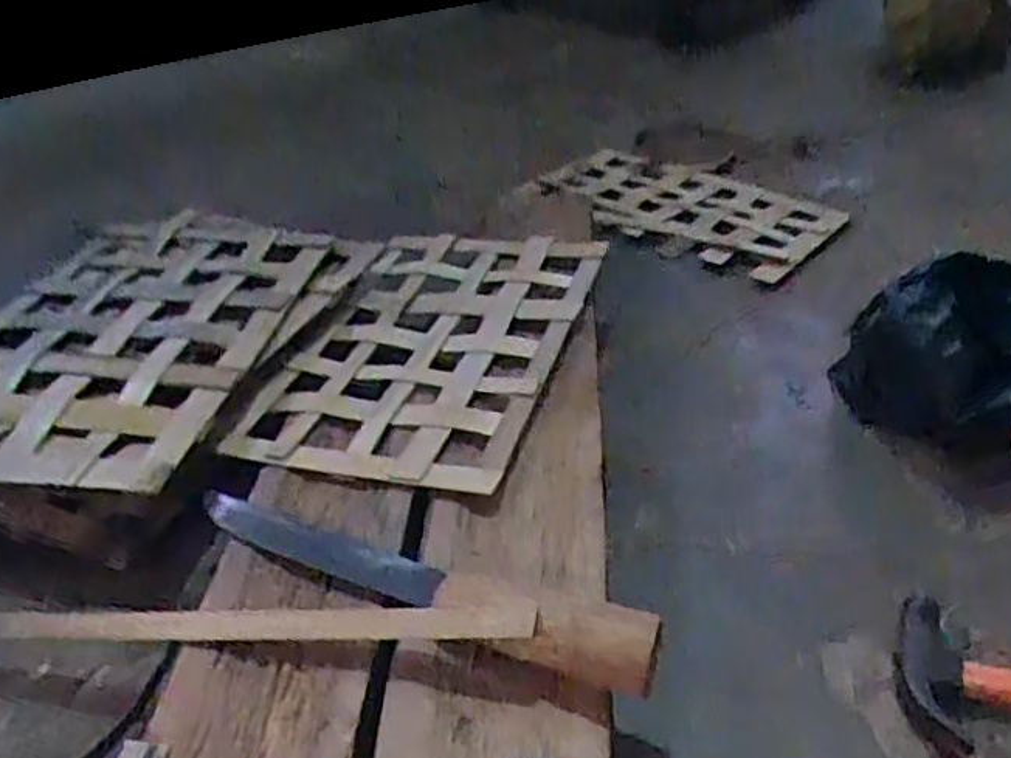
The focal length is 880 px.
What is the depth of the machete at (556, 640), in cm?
50.6
